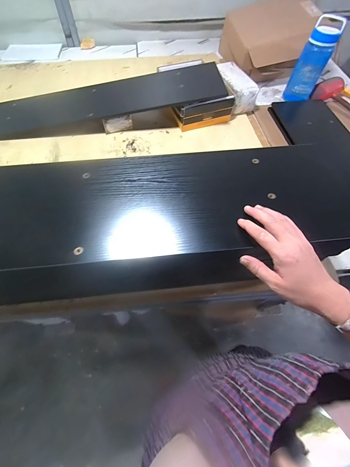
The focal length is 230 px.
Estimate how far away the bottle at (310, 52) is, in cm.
88.6
